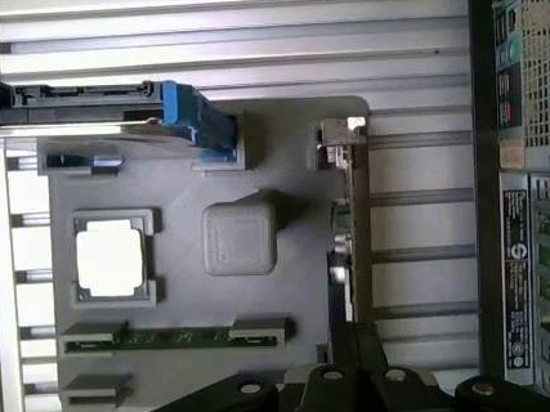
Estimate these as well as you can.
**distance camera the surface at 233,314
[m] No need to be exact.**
Relative to the camera, the surface at 233,314 sits at a depth of 0.35 m.

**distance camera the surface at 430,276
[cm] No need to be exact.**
The depth of the surface at 430,276 is 35 cm.

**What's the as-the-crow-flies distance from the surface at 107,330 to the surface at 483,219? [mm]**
The distance separating the surface at 107,330 and the surface at 483,219 is roughly 256 mm.

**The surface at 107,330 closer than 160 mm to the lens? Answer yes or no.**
No

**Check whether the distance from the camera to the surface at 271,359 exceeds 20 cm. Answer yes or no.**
Yes

